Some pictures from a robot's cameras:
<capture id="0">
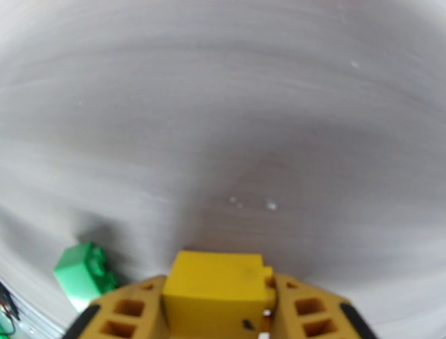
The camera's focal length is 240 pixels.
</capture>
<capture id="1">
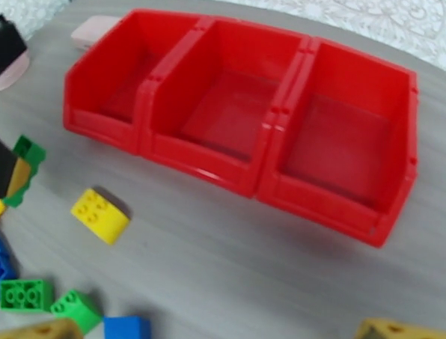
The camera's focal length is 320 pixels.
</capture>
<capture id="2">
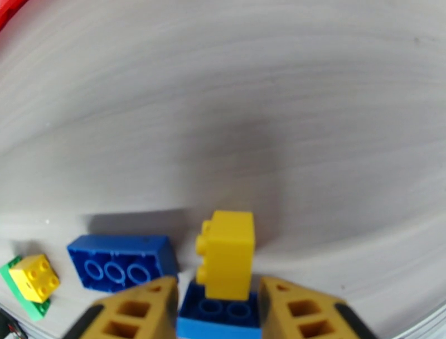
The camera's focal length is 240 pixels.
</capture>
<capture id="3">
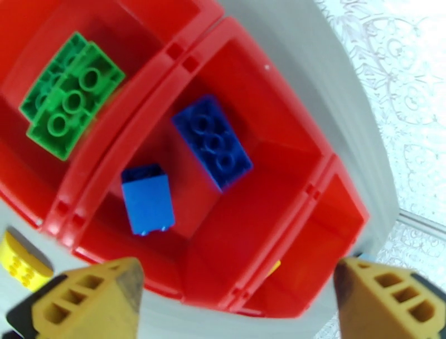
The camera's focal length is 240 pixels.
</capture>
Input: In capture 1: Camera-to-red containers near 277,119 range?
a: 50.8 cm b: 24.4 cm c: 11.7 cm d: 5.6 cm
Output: b
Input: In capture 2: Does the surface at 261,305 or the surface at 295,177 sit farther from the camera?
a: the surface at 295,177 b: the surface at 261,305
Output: a
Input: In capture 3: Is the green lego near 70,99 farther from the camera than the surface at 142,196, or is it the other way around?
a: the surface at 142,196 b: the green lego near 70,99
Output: a
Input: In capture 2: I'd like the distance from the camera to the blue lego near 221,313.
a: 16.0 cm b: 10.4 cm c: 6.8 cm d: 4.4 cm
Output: b
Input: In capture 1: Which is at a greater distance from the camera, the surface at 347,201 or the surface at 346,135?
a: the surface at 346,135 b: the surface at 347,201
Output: a
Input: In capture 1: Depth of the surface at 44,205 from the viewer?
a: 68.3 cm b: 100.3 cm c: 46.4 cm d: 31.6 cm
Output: d
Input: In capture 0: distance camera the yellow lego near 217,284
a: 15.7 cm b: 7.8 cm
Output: b
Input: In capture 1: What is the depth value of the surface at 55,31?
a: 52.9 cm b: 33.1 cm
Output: a
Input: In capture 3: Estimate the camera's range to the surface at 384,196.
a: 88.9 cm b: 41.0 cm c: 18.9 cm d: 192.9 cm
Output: b
